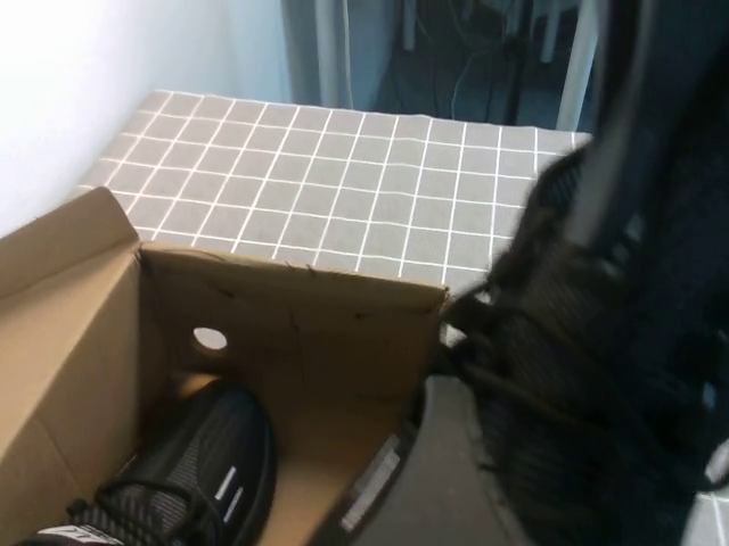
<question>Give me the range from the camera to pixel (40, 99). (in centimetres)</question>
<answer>Approx. 65.0 cm</answer>
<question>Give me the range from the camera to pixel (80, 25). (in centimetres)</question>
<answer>Approx. 68.9 cm</answer>
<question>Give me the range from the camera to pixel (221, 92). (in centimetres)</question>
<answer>Approx. 101.3 cm</answer>
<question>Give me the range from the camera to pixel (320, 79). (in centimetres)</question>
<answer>Approx. 142.5 cm</answer>
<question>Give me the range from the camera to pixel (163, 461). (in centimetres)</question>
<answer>Approx. 40.6 cm</answer>
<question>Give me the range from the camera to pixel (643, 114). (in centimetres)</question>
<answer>Approx. 15.6 cm</answer>
